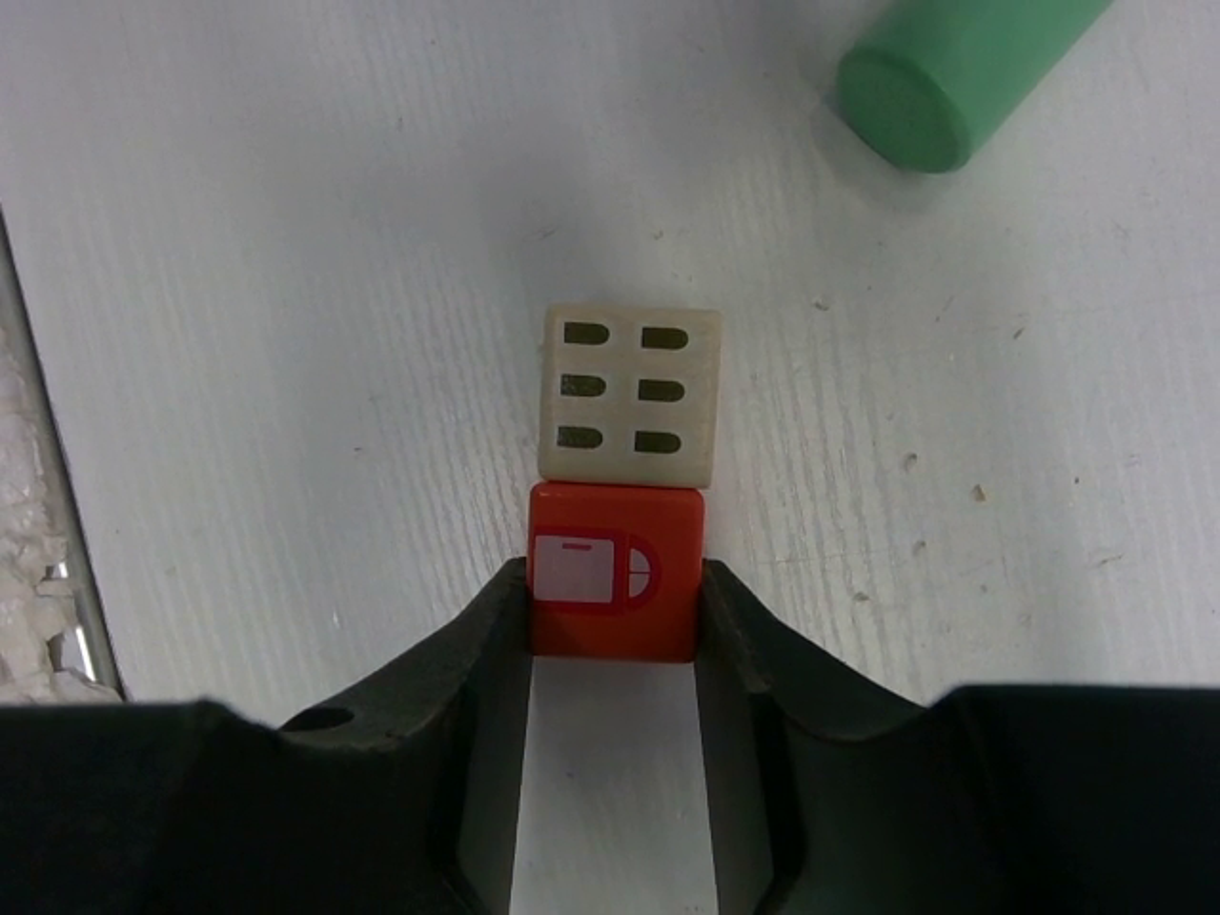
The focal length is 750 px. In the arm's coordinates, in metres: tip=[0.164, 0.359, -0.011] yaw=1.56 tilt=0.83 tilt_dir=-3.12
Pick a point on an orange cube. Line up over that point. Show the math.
Orange cube: pixel (616, 551)
Going straight down, the gripper lands at: (618, 559)
Gap right in the image ≈ 0.001 m
Gap up in the image ≈ 0.006 m
Image right, in the arm's axes = (cos(yaw), sin(yaw)) = (cos(1.56), sin(1.56)) = (0.011, 1.000)
Image up, in the arm's axes = (-sin(yaw), cos(yaw)) = (-1.000, 0.011)
Move = gap right × image right + gap up × image up = 0.001 × (0.011, 1.000) + 0.006 × (-1.000, 0.011) = (-0.006, 0.001) m
Target = tip + move = (0.164, 0.359) + (-0.006, 0.001) = (0.158, 0.360) m
Length of the move = √((-0.006)² + 0.001²) = 0.006 m
Lined up before the move (within 0.02 m)? 0.006 < 0.02, so yes
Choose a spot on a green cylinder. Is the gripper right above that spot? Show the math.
Green cylinder: pixel (938, 75)
Going straight down, the gripper lands at: (618, 559)
Gap right in the image ≈ 0.052 m
Gap up in the image ≈ 0.083 m
Image right, in the arm's axes = (cos(yaw), sin(yaw)) = (cos(1.56), sin(1.56)) = (0.011, 1.000)
Image up, in the arm's axes = (-sin(yaw), cos(yaw)) = (-1.000, 0.011)
Move = gap right × image right + gap up × image up = 0.052 × (0.011, 1.000) + 0.083 × (-1.000, 0.011) = (-0.082, 0.053) m
Target = tip + move = (0.164, 0.359) + (-0.082, 0.053) = (0.082, 0.412) m
Length of the move = √((-0.082)² + 0.053²) = 0.098 m
Lined up (within 0.02 m)? 0.098 ≥ 0.02, so no
